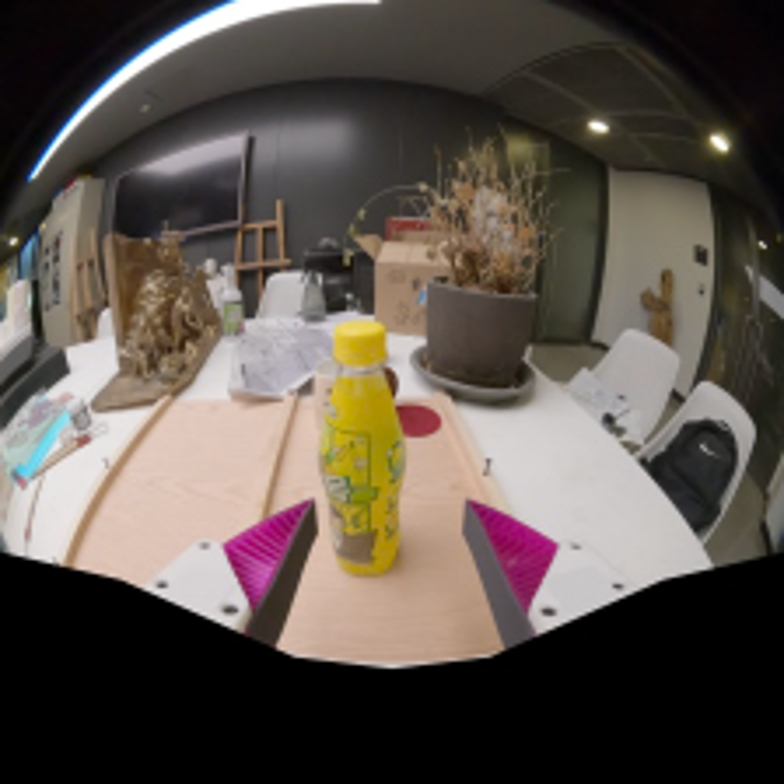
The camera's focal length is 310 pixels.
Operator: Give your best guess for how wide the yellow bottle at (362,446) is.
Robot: Something like 5.4 centimetres.
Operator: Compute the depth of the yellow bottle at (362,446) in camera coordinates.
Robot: The yellow bottle at (362,446) sits about 18.3 centimetres away.
